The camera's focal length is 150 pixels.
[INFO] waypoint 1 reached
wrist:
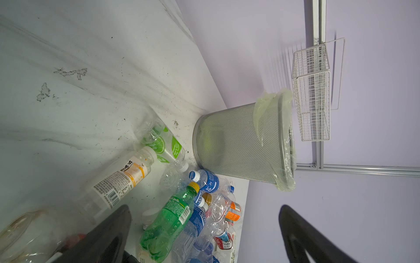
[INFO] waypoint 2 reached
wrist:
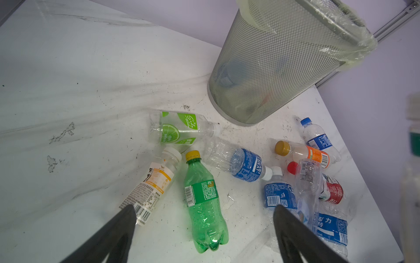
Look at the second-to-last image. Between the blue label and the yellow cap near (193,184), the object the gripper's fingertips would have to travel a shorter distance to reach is the yellow cap.
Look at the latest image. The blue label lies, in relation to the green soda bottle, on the right side of it in the image.
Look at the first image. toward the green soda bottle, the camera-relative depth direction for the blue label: closer
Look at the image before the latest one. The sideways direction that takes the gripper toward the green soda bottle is left.
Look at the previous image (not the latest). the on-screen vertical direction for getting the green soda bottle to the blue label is up
